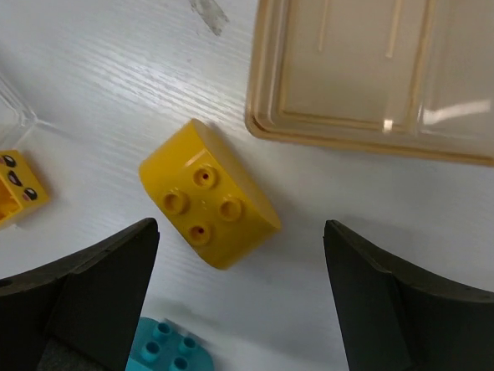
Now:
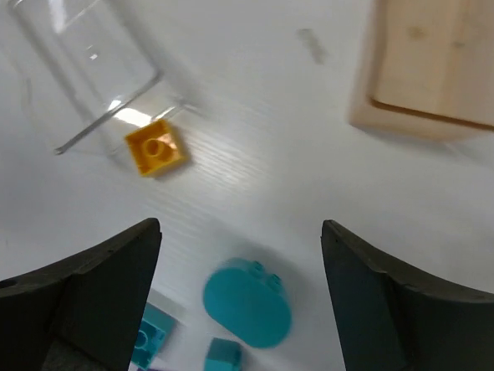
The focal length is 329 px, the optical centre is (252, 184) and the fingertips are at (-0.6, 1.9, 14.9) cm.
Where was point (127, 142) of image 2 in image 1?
out of view
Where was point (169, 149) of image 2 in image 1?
[10, 196]
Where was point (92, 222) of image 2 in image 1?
out of view
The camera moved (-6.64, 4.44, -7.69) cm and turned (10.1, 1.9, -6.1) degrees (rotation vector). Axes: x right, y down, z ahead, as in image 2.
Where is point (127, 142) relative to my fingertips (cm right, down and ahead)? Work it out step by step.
Same point in image 1: out of view, so can't triangulate
Estimated depth: about 22.8 cm
Right of the camera = (x - centre x) * depth / focal length = (127 - 252) * 22.8 / 329 = -8.7 cm
Down from the camera = (y - centre y) * depth / focal length = (142 - 184) * 22.8 / 329 = -2.9 cm
Offset = (right, down, depth) - fingertips = (-8.7, -2.9, 22.8) - (-0.6, 1.9, 14.9) = (-8.1, -4.8, 7.9) cm
Would the fingertips close on that exact spot? no
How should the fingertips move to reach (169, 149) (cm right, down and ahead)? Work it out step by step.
Same point in image 1: (10, 196)
Lens distortion: small
With the camera's turn undone = (10, 196) rotated by (-10.1, -1.9, 6.1) degrees = (-14, 228)
Disparity in x = -14 - 169 = -183 px
Pixels from centre = -14 - 252 = -266 px
Depth = (focal length * move right - pixels from centre * move ahead) / disparity = (329 * (-6.64) - (-266) * (-7.69)) / (-183) = (-2184.56 - 2045.54) / (-183) = -4230.1 / (-183) = 23.1 cm
Right of the camera = (x - centre x) * depth / focal length = (169 - 252) * 23.1 / 329 = -5.8 cm
Down from the camera = (y - centre y) * depth / focal length = (149 - 184) * 23.1 / 329 = -2.5 cm
Offset = (right, down, depth) - fingertips = (-5.8, -2.5, 23.1) - (-0.6, 1.9, 14.9) = (-5.2, -4.4, 8.2) cm
Would the fingertips close on that exact spot? no
